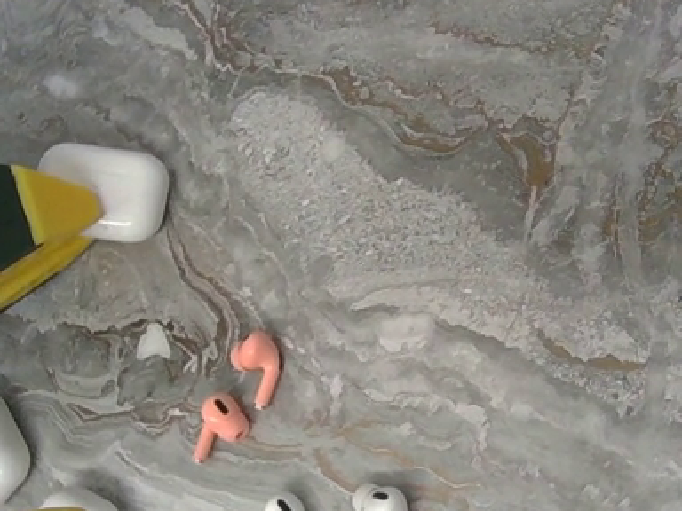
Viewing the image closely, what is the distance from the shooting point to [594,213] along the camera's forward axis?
24.8 centimetres

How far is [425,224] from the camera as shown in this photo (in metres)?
0.284

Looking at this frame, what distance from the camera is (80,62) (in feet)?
1.396

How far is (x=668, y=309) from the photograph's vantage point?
227 mm

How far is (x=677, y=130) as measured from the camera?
23.9 cm

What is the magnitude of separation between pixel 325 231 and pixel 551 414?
0.126 meters

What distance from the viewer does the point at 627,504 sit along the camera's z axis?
0.720ft

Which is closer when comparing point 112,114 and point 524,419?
point 524,419

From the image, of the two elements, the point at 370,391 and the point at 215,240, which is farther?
the point at 215,240

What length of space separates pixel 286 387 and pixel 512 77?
0.161m

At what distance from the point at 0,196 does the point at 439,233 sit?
18.4 centimetres

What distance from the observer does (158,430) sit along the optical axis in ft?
1.087

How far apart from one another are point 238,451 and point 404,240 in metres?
0.116

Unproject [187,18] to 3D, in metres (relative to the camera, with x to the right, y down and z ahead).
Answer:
(-0.081, -0.127, 0.387)

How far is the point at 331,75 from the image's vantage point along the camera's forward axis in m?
0.328

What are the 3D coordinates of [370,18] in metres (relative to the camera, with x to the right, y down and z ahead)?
(0.014, -0.110, 0.324)

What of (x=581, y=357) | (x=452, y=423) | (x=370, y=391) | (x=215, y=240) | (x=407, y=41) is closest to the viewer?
(x=581, y=357)

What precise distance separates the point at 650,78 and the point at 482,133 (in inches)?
2.69

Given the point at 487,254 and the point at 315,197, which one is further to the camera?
the point at 315,197

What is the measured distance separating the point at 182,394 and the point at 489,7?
0.221 metres

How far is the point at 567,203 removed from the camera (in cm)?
25.5

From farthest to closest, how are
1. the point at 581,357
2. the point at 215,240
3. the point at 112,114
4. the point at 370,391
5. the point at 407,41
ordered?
the point at 112,114 → the point at 215,240 → the point at 407,41 → the point at 370,391 → the point at 581,357

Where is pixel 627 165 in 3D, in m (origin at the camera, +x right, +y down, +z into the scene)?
(0.106, -0.033, 0.246)
